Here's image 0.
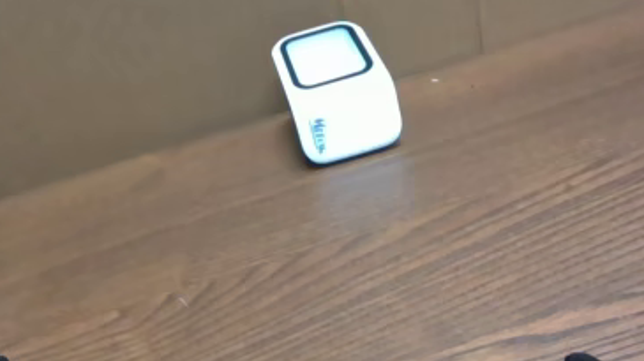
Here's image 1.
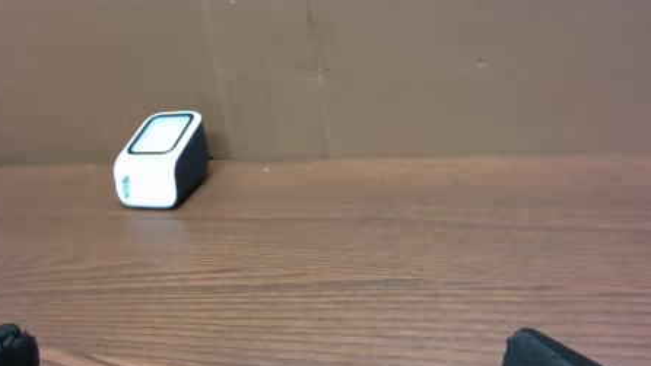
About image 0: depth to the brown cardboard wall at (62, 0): 53.9 centimetres
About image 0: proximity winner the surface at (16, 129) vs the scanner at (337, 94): the scanner at (337, 94)
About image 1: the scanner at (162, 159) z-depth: 55.6 centimetres
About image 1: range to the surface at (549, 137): 59.3 centimetres
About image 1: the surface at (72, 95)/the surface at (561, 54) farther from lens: the surface at (72, 95)
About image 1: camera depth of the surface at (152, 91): 68.5 centimetres
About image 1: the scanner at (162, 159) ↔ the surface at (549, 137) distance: 46.5 centimetres
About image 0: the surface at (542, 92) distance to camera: 54.3 centimetres
